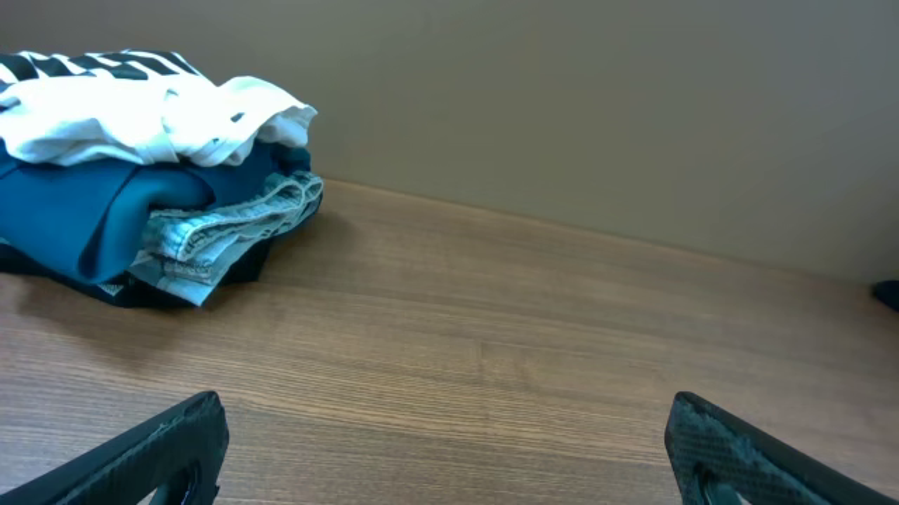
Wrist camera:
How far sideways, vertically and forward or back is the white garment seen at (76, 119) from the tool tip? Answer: left: 0.231 m, up: 0.024 m, forward: 0.215 m
